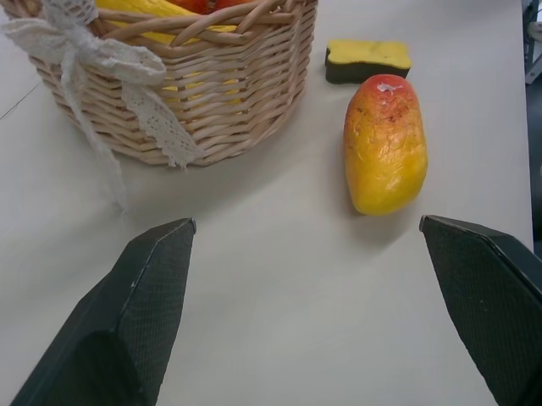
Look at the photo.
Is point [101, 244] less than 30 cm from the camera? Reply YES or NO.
YES.
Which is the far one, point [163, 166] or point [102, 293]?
point [163, 166]
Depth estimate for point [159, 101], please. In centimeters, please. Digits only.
17.8
